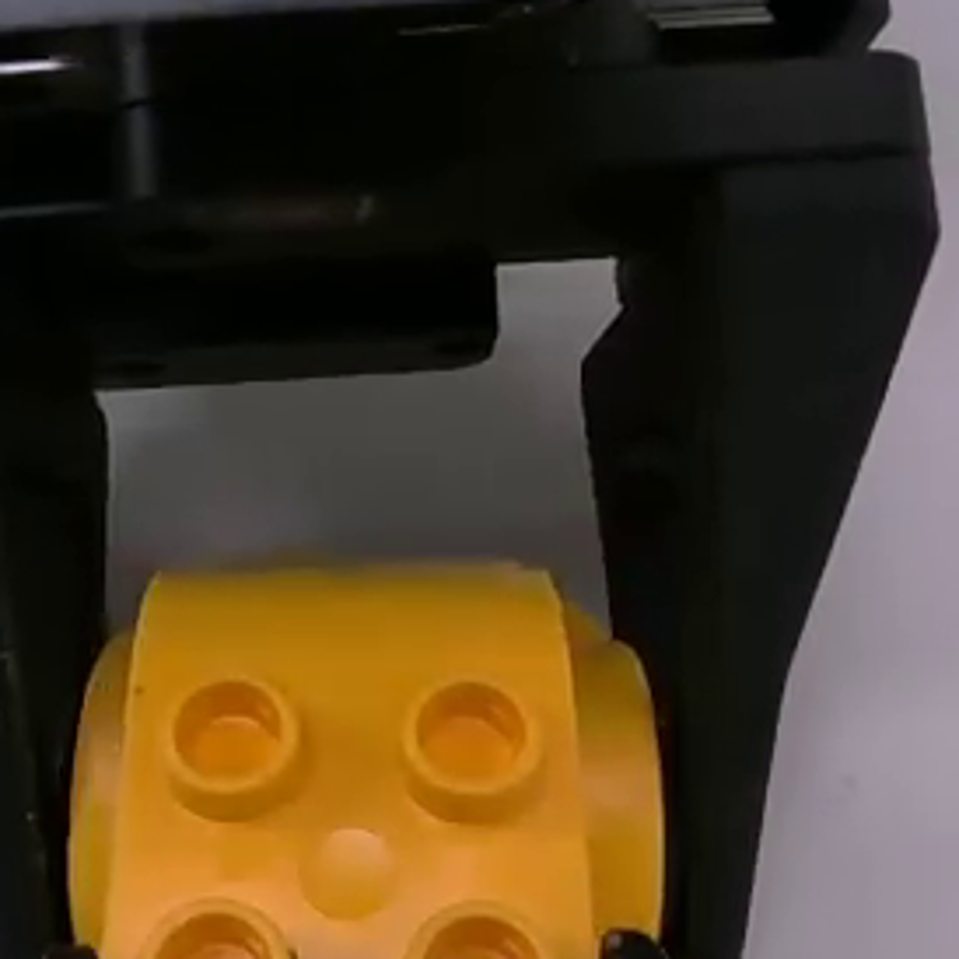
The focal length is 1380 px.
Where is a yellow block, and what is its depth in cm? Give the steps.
Position in the image: (372, 813)
Endpoints: (103, 953), (596, 953)
Span in pixels = 596 − 103 = 493 px
Real span ≈ 3.2 cm
Depth = focal length × real span / span in pixels = 1380 × 3.2 / 493 = 9.0 cm
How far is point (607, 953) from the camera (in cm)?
8.8
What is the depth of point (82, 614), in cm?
13.5
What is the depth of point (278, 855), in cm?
9.1
